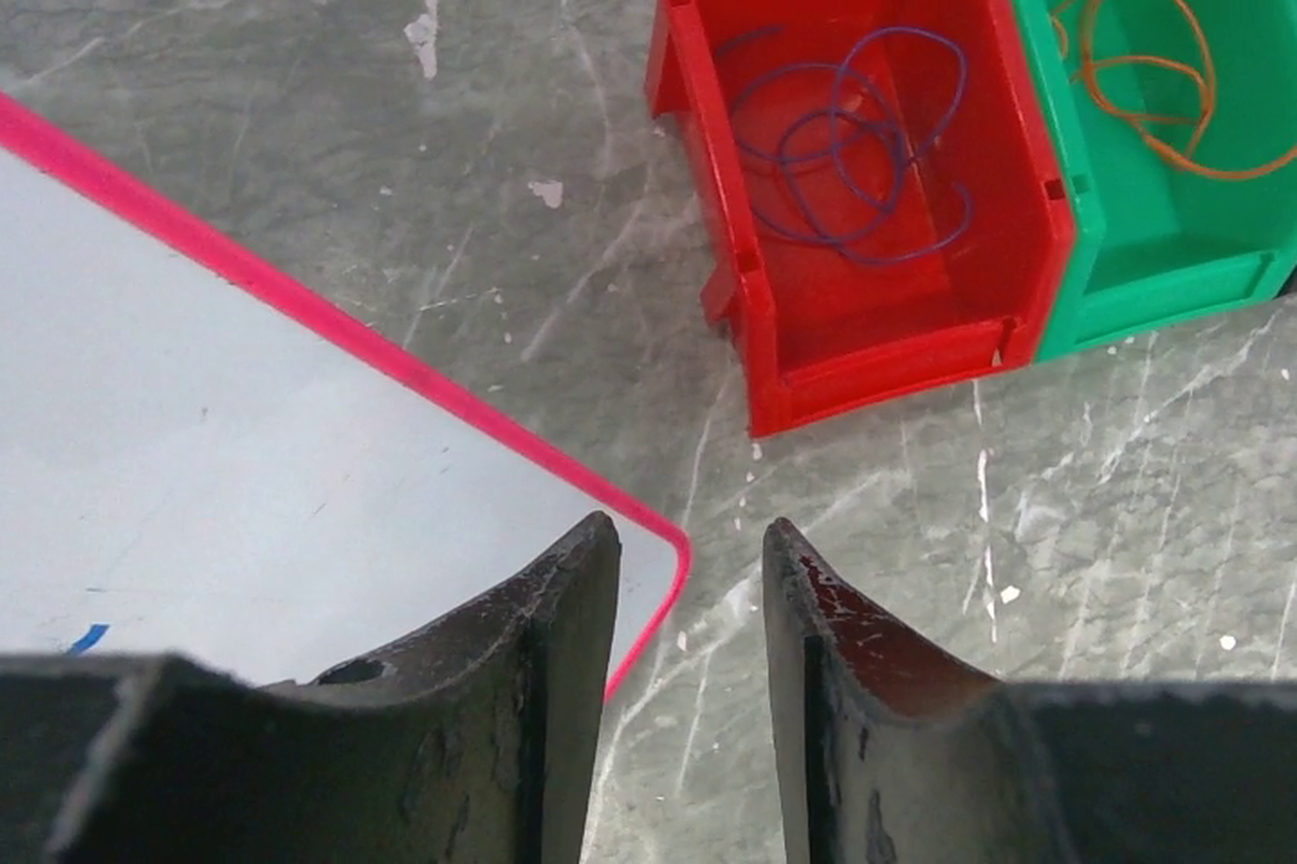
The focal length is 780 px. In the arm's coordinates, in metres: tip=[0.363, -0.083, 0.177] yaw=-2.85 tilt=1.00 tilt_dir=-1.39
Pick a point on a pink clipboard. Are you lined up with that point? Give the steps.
Pink clipboard: pixel (248, 493)
Spot straight below the gripper: (648, 521)
Gap right in the picture ≈ -0.081 m
Gap up in the picture ≈ 0.005 m
Picture right, in the arm's axes = (cos(yaw), sin(yaw)) = (cos(-2.85), sin(-2.85)) = (-0.958, -0.287)
Picture up, in the arm's axes = (-sin(yaw), cos(yaw)) = (0.287, -0.958)
Move = gap right × picture right + gap up × picture up = -0.081 × (-0.958, -0.287) + 0.005 × (0.287, -0.958) = (0.079, 0.018) m
New position = tip + move = (0.363, -0.083) + (0.079, 0.018) = (0.442, -0.065) m
Distance to move = √(0.079² + 0.018²) = 0.081 m
Lined up (within 0.02 m)? 0.081 ≥ 0.02, so no
